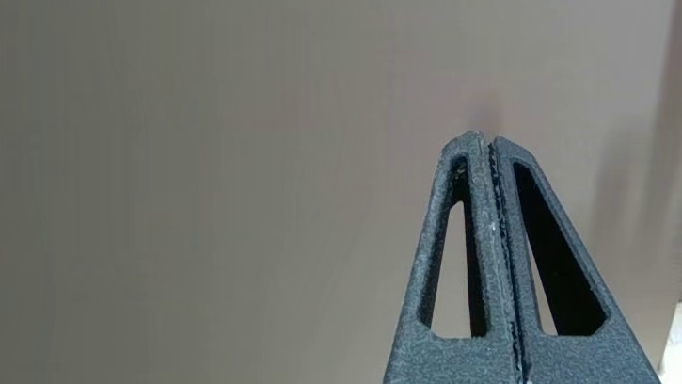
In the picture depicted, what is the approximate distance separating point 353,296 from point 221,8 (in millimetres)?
299

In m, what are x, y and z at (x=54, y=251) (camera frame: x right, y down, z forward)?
(-0.212, 0.044, 0.487)

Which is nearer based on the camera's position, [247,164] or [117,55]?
[117,55]

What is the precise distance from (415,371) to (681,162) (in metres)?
0.54

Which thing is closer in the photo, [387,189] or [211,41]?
[211,41]

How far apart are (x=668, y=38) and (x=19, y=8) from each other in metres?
0.42

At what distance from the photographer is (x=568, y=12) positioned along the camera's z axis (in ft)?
1.33

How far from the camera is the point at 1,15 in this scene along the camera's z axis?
14.28 inches

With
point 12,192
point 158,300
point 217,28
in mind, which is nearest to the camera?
point 217,28

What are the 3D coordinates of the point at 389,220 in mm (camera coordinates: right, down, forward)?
(40, 24, 514)

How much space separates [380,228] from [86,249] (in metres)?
0.23

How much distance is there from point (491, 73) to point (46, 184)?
1.033 feet

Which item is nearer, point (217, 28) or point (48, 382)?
point (217, 28)

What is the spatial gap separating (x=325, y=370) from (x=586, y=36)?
42.4 centimetres

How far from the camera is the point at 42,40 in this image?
375 mm

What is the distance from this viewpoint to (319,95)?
1.389ft

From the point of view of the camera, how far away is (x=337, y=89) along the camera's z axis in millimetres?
422

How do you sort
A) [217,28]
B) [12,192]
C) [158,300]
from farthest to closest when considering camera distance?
[158,300]
[12,192]
[217,28]

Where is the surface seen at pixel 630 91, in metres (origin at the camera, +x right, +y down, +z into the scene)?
(0.227, -0.079, 0.458)

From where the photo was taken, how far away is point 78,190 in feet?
1.48

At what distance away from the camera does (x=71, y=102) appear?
40.4 cm

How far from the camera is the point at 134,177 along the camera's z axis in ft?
1.47

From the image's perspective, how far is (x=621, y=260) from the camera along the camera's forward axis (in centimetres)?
60.9
